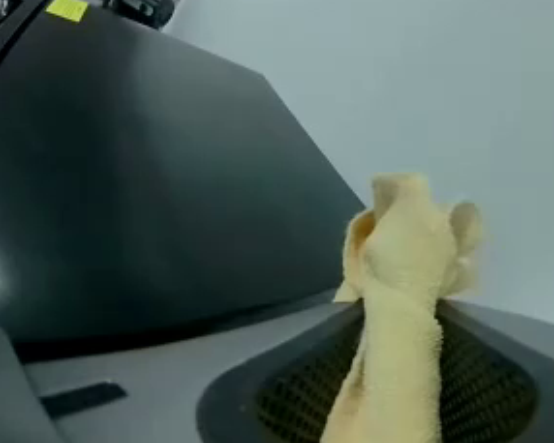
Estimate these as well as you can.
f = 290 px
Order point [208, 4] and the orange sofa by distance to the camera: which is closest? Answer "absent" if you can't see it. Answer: absent
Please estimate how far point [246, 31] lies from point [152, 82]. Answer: Around 0.807 m.
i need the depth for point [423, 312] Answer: The camera is 0.093 m from point [423, 312].
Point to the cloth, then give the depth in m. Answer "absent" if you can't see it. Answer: [394, 354], 0.091 m
